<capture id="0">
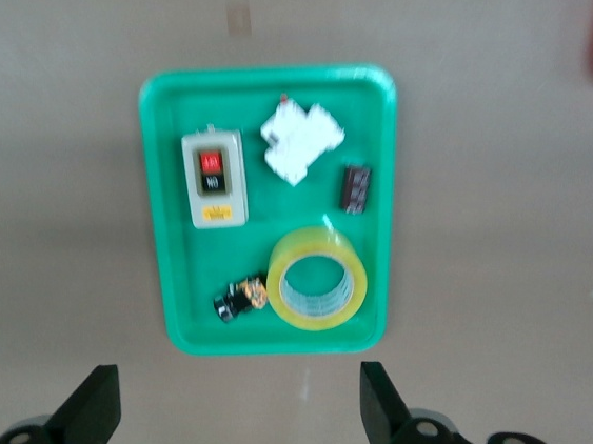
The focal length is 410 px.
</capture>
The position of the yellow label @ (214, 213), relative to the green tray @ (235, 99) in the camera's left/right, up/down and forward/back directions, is 2.1 cm left, 12.3 cm down and 1.5 cm back.
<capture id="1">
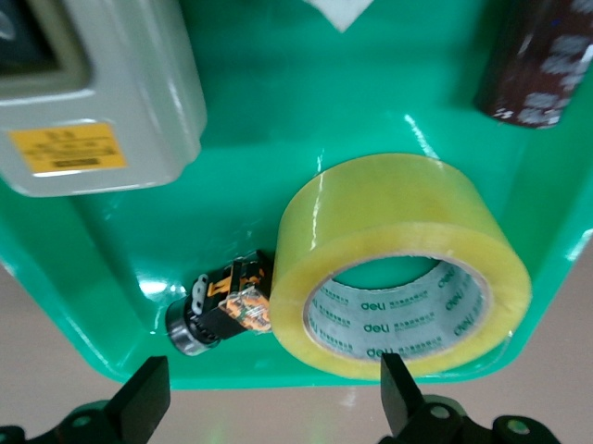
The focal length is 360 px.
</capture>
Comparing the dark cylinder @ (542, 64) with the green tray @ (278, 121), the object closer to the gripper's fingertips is the green tray.
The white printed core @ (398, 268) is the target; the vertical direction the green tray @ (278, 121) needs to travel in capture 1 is down.
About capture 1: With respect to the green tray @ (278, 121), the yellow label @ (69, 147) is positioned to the left in the frame.
